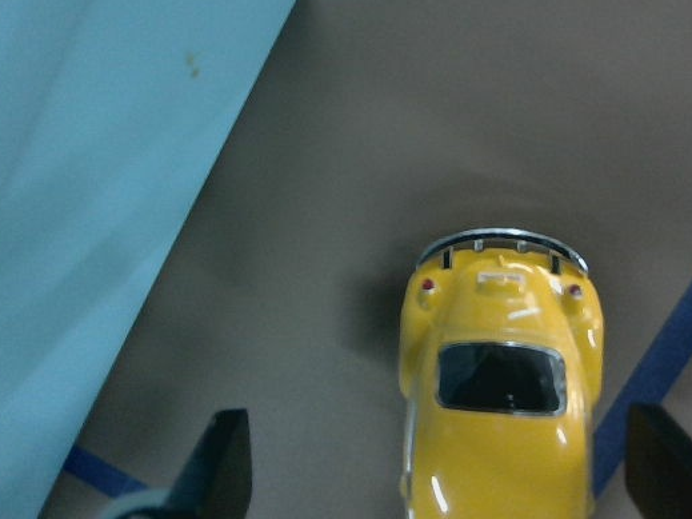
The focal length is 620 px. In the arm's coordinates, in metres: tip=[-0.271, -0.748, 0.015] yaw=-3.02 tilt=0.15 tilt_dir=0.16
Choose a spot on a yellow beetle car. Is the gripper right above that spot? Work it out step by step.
Yellow beetle car: at (502, 326)
Going straight down, the gripper lands at: (435, 426)
Error right in the picture ≈ 0.016 m
Error up in the picture ≈ 0.034 m
Picture right, in the arm's axes = (cos(yaw), sin(yaw)) = (cos(-3.02), sin(-3.02)) = (-0.993, -0.121)
Picture up, in the arm's axes = (-sin(yaw), cos(yaw)) = (0.121, -0.993)
Move = error right × picture right + error up × picture up = 0.016 × (-0.993, -0.121) + 0.034 × (0.121, -0.993) = (-0.012, -0.036) m
New position = tip + move = (-0.271, -0.748) + (-0.012, -0.036) = (-0.283, -0.784) m
Length of the move = √((-0.012)² + (-0.036)²) = 0.038 m
Lined up (within 0.02 m)? 0.038 ≥ 0.02, so no
